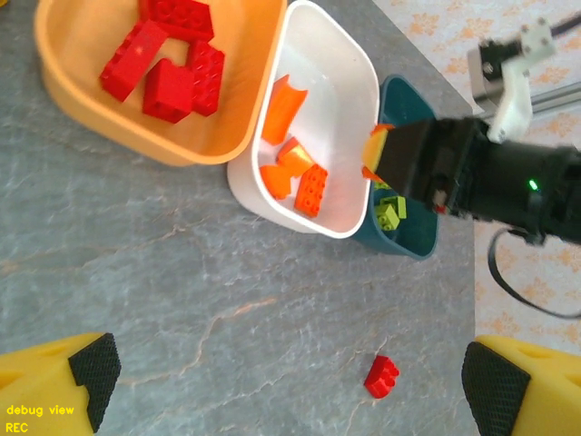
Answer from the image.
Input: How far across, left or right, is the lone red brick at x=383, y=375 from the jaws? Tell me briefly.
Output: Close to 0.124 metres right.
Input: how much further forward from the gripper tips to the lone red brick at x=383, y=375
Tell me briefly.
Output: Still 0.266 metres.
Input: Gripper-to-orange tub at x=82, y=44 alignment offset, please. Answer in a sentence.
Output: You'd go 0.169 metres left and 0.074 metres up.
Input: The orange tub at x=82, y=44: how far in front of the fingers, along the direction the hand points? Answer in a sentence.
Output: It's 0.245 metres.
